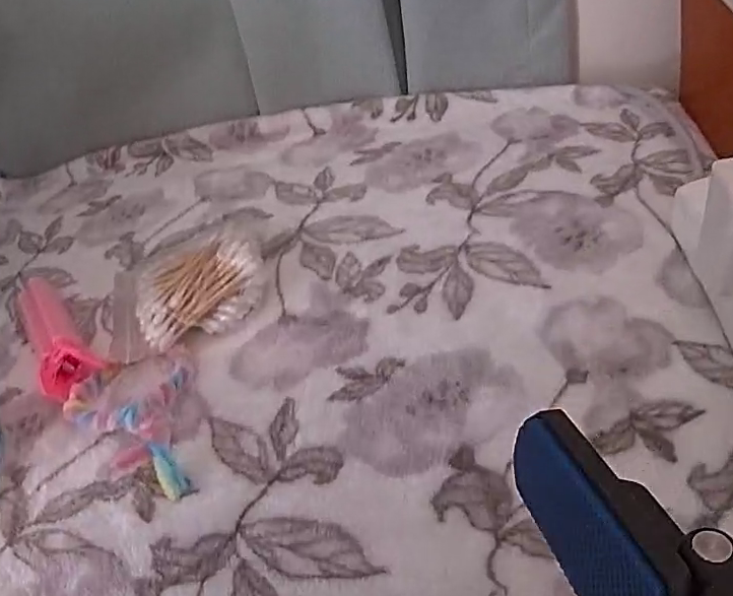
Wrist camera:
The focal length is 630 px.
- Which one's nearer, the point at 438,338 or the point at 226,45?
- the point at 438,338
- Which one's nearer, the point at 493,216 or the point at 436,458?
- the point at 436,458
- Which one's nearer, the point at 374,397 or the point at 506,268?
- the point at 374,397
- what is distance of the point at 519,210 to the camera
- 346 mm
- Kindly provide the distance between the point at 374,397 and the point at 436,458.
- 43 mm
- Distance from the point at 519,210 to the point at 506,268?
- 49 mm
